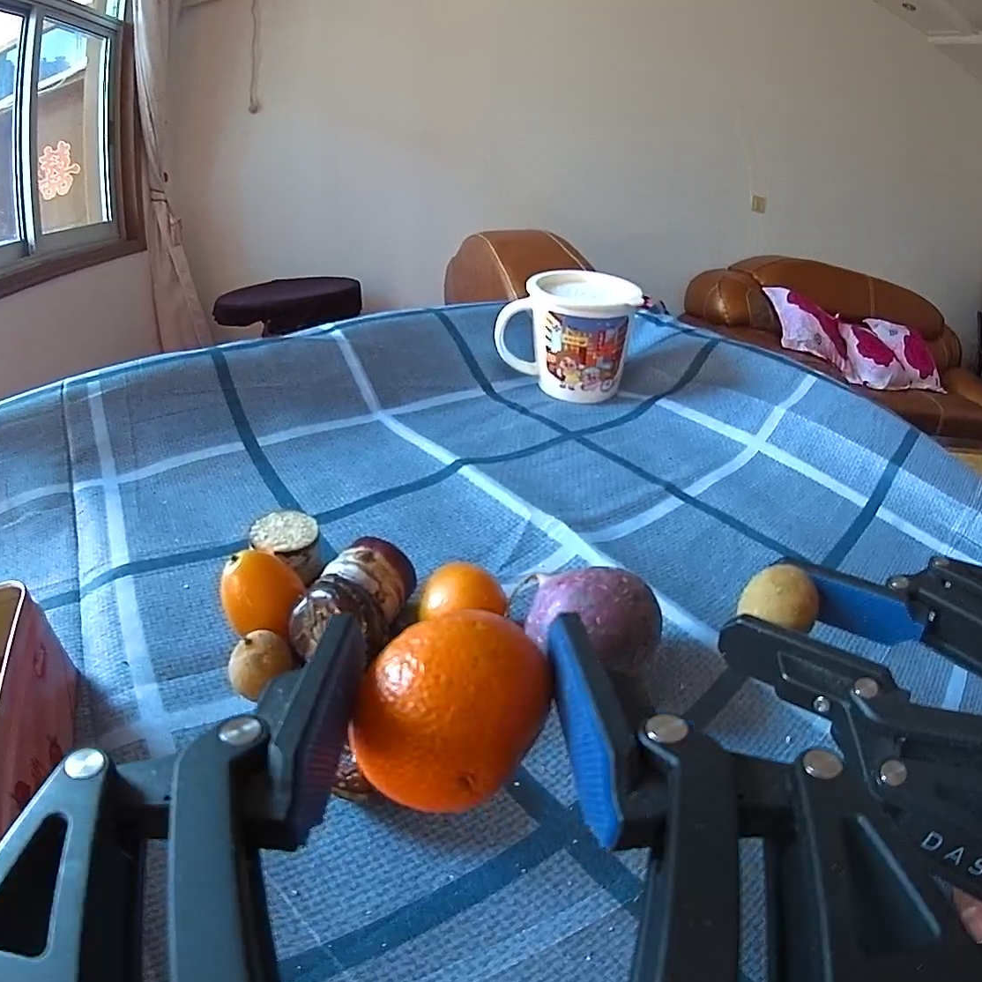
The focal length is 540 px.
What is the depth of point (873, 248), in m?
2.275
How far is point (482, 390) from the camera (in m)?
0.454
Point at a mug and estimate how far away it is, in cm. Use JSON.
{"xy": [583, 310], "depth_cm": 39.1}
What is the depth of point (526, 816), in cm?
14.6
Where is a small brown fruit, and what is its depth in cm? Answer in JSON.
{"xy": [784, 597], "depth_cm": 13.3}
